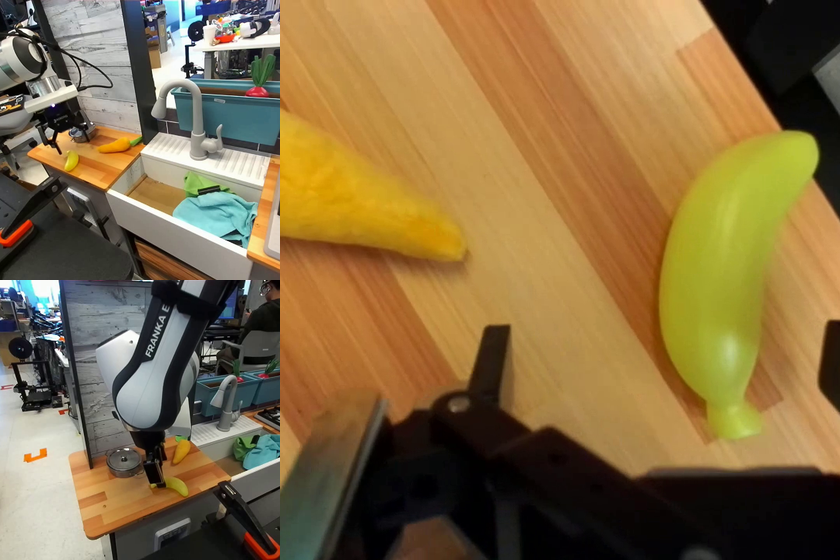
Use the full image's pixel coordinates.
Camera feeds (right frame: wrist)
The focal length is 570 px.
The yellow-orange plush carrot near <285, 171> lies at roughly 185 millimetres from the camera.
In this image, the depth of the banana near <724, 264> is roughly 192 millimetres.
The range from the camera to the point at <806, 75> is 783 millimetres.
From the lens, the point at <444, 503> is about 116 millimetres away.
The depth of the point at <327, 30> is 225 millimetres.
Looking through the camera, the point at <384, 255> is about 223 millimetres away.
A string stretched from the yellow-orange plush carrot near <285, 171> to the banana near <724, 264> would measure 146 millimetres.
